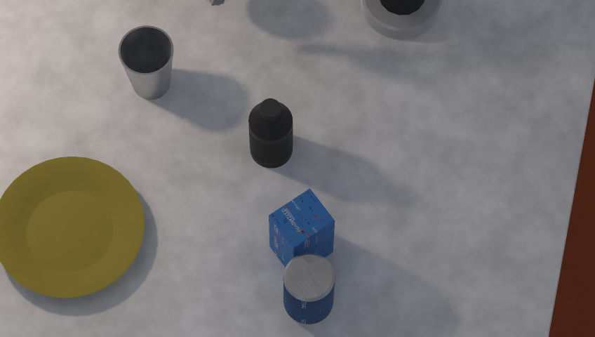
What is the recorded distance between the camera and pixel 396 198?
270.2cm

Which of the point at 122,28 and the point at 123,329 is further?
the point at 122,28

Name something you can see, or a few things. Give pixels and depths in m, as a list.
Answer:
- can [309,288]: 2.527 m
- plate [69,227]: 2.677 m

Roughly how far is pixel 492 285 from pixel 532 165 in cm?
20.8

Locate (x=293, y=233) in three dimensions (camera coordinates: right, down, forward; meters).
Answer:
(-0.006, 0.093, 2.540)

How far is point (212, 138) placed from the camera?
8.991 feet

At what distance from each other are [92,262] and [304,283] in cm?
34.0

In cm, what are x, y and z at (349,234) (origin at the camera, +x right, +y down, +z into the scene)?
(7.8, 9.9, 267.8)

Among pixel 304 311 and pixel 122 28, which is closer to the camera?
pixel 304 311

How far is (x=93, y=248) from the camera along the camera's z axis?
8.738 ft

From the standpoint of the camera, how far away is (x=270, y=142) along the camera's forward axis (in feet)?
8.634

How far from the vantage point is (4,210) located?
8.762 ft

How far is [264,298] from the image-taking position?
2637 mm

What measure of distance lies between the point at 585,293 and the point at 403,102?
28.15 inches

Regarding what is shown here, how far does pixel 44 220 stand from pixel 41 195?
40 mm

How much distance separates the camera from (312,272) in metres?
2.537

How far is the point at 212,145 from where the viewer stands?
2.736m
